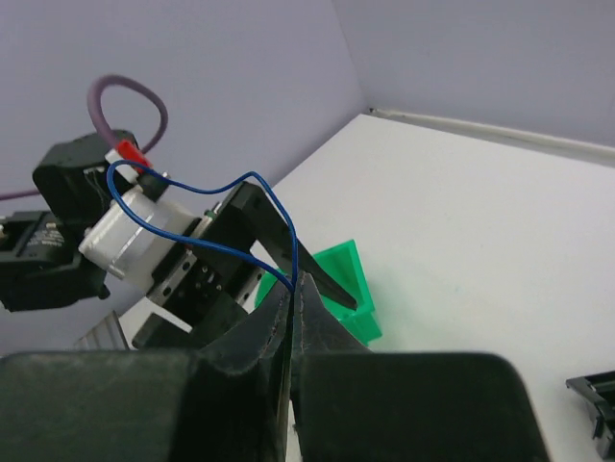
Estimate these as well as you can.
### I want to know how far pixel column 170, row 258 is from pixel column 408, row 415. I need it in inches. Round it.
9

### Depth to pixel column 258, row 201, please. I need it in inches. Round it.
10

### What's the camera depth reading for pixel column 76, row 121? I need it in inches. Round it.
24

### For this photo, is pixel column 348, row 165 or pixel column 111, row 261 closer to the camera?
pixel column 111, row 261

